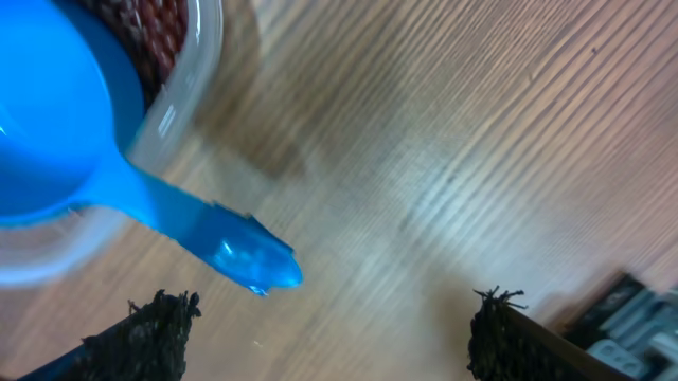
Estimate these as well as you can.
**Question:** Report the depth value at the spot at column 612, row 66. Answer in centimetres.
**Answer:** Its depth is about 22.5 cm.

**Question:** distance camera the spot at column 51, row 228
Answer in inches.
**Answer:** I'd say 6.1 in.

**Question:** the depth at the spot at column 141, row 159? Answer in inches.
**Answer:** About 5.2 in from the camera.

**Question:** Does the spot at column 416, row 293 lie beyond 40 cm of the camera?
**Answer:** No

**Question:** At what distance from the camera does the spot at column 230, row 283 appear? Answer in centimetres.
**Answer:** About 24.1 cm.

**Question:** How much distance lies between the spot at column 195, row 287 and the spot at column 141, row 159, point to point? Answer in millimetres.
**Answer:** Approximately 135 mm.

